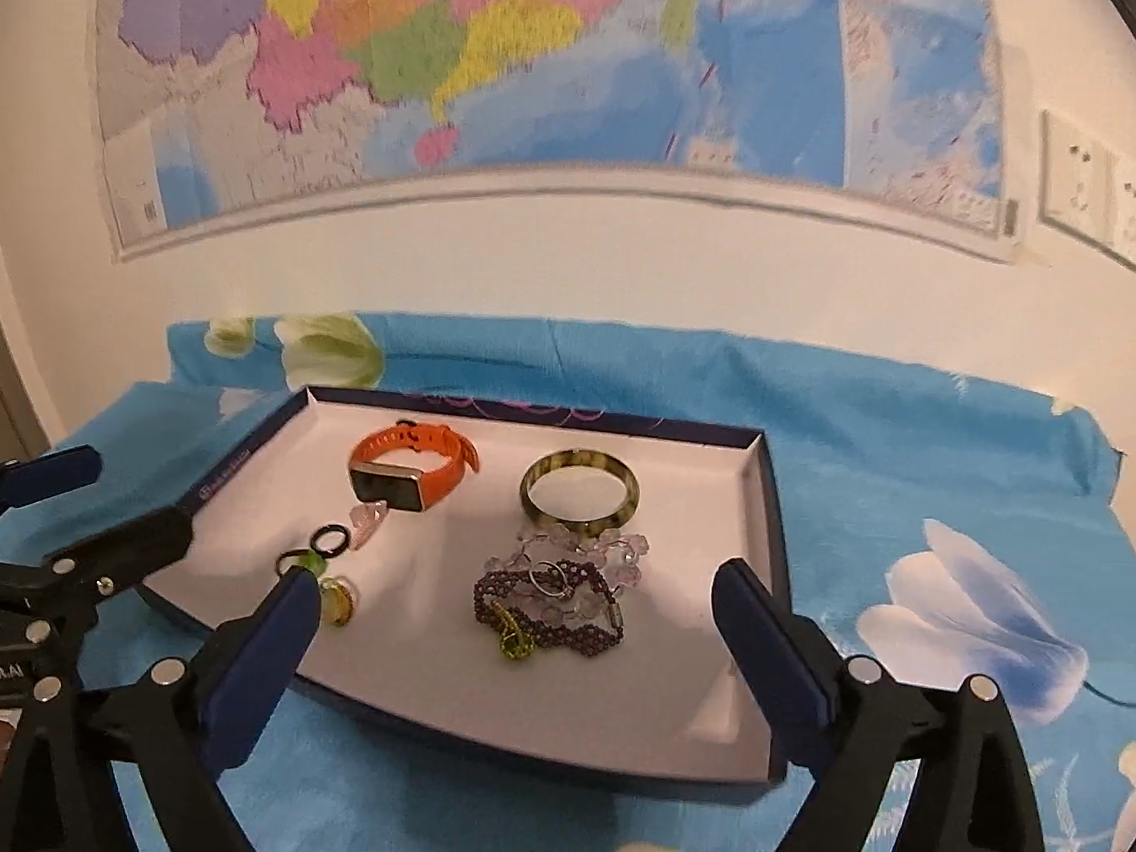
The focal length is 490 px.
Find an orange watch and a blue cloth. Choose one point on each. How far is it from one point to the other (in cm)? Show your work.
Orange watch: pixel (406, 488), depth: about 24.6 cm
Blue cloth: pixel (365, 821), depth: about 12.6 cm
Gap across the image: about 10.6 cm
Depth gap = 24.6 - 12.6 = 12.0 cm
Straight-line distance = sqrt(gap across the image^2 + depth gap^2) = sqrt(10.6^2 + 12.0^2) = 16.0 cm
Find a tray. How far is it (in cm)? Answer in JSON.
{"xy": [655, 716], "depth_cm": 15.5}
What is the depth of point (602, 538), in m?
0.221
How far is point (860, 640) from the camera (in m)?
0.159
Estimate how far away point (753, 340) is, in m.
0.304
